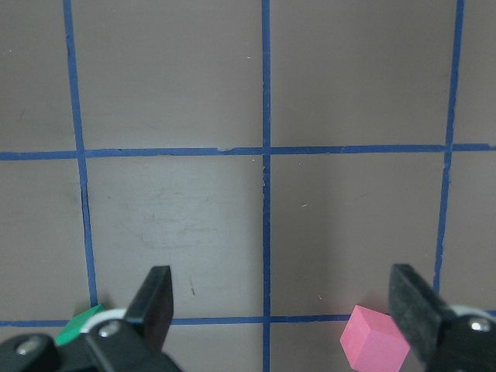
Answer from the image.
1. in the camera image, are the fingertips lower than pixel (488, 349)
No.
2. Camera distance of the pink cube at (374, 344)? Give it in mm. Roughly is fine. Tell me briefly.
I'd say 449 millimeters.
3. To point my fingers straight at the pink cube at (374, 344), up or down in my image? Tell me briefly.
Move down in the image.
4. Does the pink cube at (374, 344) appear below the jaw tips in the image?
Yes.
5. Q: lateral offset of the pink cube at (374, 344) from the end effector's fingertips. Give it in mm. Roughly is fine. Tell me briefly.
My estimate is 132 millimeters right.
